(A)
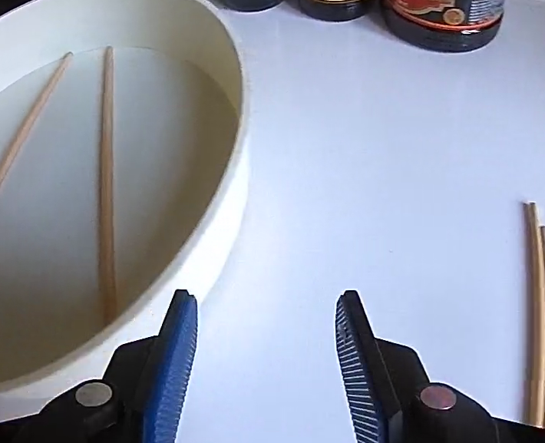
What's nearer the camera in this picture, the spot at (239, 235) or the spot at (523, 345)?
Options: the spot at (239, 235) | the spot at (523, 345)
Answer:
the spot at (523, 345)
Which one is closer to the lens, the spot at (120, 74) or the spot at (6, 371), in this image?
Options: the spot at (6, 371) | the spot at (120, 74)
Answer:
the spot at (6, 371)
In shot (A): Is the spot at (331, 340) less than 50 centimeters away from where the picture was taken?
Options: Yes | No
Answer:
Yes
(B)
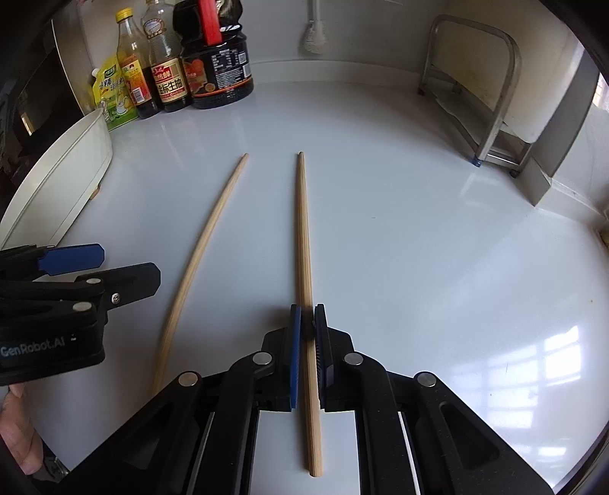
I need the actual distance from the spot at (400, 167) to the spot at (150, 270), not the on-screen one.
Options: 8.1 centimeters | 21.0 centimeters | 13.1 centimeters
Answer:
21.0 centimeters
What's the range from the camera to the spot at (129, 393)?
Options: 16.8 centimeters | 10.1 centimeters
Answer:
10.1 centimeters
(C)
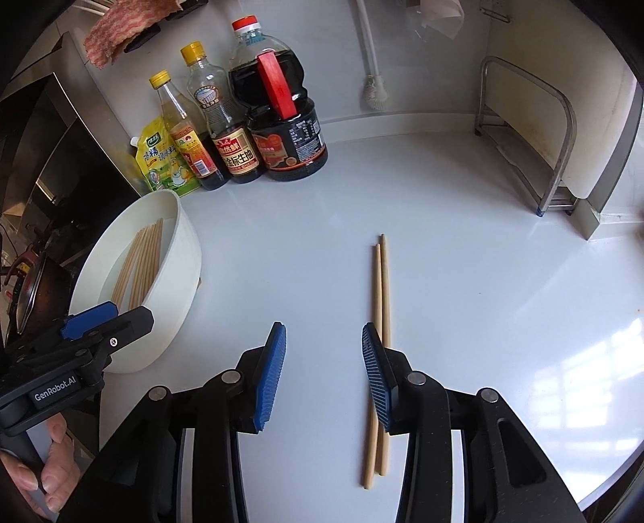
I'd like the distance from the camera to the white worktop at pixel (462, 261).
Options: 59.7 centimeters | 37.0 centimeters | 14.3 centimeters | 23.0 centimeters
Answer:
23.0 centimeters
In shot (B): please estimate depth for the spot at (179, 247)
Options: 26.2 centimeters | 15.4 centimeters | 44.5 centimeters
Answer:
15.4 centimeters
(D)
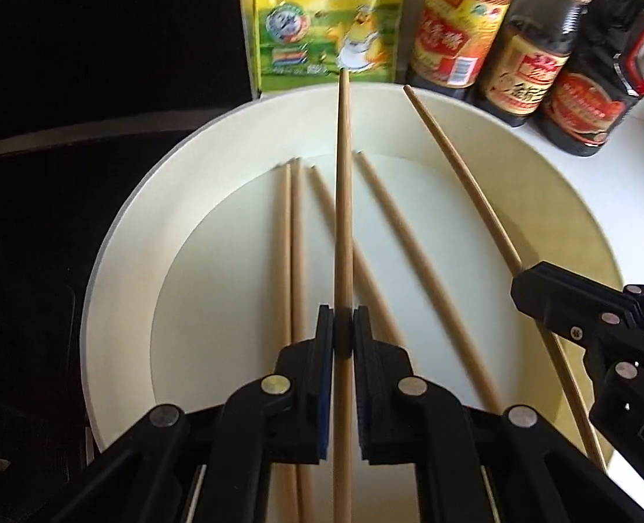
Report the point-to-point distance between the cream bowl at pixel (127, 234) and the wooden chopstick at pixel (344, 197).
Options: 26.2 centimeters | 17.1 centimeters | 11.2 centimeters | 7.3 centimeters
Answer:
11.2 centimeters
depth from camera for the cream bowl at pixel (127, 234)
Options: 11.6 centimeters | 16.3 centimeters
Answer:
16.3 centimeters
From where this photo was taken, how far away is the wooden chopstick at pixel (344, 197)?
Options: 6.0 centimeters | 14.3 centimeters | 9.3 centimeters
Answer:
14.3 centimeters
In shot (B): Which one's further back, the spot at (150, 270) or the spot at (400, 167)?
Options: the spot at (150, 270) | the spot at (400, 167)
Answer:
the spot at (400, 167)
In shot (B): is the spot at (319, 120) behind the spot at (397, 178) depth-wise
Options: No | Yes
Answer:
Yes
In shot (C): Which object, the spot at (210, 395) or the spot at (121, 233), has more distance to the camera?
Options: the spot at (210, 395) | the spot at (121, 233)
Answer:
the spot at (121, 233)
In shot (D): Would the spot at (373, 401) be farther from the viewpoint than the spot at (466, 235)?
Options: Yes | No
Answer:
No
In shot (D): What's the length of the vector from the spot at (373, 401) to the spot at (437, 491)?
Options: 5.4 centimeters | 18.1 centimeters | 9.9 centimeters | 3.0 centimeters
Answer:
3.0 centimeters
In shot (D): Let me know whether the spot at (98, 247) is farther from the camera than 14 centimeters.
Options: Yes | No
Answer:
Yes
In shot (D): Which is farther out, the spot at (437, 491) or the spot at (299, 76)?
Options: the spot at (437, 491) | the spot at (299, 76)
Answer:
the spot at (299, 76)
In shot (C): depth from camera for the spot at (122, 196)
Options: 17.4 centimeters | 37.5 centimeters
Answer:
37.5 centimeters
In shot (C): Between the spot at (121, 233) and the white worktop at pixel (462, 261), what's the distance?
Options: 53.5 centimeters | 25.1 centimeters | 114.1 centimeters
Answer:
53.5 centimeters
